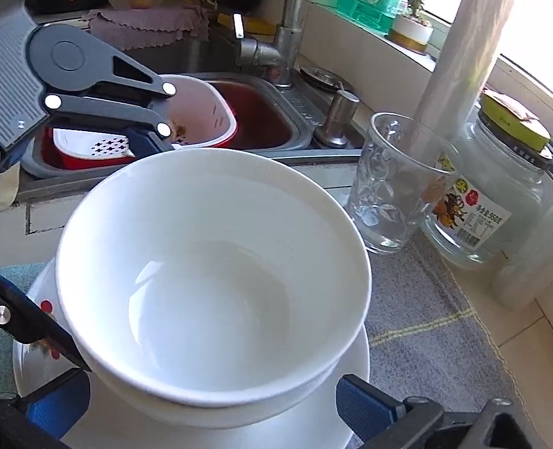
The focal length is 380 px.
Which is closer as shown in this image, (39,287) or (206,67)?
(39,287)

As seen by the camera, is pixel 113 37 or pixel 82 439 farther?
pixel 113 37

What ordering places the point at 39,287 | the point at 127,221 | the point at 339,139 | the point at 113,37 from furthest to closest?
the point at 113,37
the point at 339,139
the point at 39,287
the point at 127,221

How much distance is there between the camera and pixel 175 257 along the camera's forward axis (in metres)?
0.146

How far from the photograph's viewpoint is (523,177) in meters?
0.277

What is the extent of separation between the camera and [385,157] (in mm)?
260

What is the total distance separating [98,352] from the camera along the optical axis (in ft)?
0.296

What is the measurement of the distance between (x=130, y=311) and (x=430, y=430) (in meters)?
0.107

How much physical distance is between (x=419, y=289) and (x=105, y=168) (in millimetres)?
285

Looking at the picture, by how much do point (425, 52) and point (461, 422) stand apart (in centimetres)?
56.4

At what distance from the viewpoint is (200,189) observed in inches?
5.75

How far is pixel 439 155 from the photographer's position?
31.6cm

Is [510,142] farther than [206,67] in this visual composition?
No

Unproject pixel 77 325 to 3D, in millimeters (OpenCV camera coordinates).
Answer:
(-55, 27, 93)

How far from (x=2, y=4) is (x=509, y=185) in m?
0.353

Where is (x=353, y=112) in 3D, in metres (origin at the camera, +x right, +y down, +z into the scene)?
(0.090, -0.129, 0.423)

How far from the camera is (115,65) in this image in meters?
0.175

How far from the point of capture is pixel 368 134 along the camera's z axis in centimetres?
27.5

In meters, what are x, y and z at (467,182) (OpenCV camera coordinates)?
(0.163, -0.040, 0.296)

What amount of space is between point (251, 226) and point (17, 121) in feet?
0.346

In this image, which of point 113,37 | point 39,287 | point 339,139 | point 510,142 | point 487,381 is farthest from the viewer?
point 113,37

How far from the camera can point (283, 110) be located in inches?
18.87

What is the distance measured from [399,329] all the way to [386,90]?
0.373m
